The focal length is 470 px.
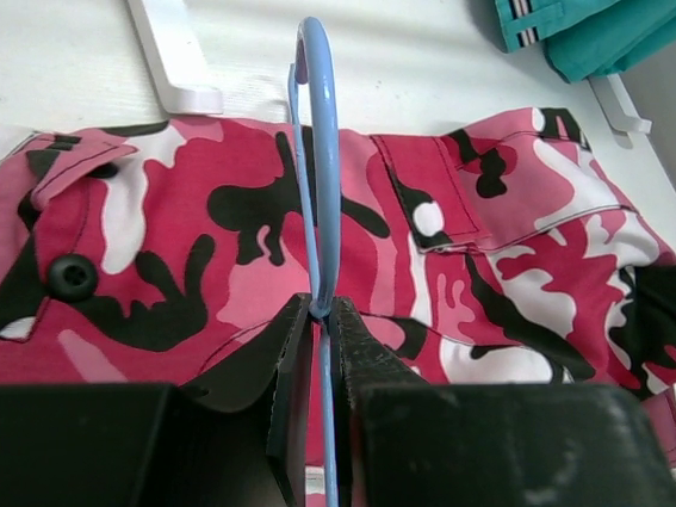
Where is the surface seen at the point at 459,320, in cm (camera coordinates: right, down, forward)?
(7.8, 4.3, 30.0)

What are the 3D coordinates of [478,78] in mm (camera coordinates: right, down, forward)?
(137, -171, 451)

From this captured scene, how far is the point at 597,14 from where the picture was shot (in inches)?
18.21

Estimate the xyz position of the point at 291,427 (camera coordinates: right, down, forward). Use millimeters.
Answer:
(-8, 31, 82)

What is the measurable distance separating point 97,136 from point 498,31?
1.434ft

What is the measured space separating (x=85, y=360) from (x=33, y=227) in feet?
0.208

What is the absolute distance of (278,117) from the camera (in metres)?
0.324

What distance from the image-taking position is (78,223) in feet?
0.703

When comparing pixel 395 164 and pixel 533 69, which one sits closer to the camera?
pixel 395 164

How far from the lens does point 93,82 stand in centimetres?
27.3

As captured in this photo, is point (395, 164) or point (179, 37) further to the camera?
point (395, 164)

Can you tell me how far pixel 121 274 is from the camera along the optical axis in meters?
0.213

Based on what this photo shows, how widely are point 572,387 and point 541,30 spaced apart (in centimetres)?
52.0

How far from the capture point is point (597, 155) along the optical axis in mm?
493

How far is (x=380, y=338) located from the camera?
262 mm

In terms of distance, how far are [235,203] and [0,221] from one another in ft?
0.348

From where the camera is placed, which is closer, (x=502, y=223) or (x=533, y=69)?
(x=502, y=223)

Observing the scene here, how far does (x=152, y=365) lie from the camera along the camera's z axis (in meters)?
0.209

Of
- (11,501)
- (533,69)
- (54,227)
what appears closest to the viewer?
(11,501)

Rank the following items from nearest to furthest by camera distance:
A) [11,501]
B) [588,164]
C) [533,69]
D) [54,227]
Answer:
[11,501] → [54,227] → [588,164] → [533,69]

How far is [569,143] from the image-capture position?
34.1 centimetres

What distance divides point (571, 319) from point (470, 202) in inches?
4.16

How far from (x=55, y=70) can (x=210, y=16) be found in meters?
0.118
